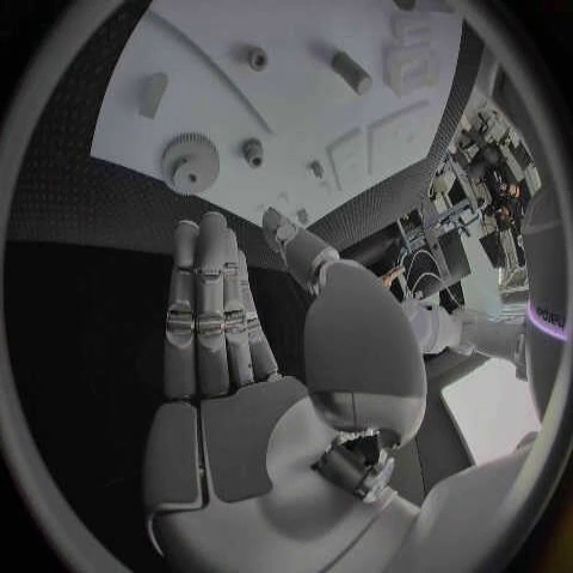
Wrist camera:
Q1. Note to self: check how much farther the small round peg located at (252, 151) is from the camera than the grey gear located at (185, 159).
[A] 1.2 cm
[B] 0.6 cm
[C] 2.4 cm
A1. [C] 2.4 cm

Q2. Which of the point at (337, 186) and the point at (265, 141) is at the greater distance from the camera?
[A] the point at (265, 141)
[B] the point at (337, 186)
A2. [B] the point at (337, 186)

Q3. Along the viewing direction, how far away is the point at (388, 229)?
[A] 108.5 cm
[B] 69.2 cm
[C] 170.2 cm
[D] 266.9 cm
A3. [A] 108.5 cm

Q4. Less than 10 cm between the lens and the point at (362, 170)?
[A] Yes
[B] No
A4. [B] No

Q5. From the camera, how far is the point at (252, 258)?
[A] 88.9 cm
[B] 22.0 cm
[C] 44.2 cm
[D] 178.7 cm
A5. [C] 44.2 cm

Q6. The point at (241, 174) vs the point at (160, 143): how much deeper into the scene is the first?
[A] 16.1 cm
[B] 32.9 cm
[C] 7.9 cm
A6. [C] 7.9 cm

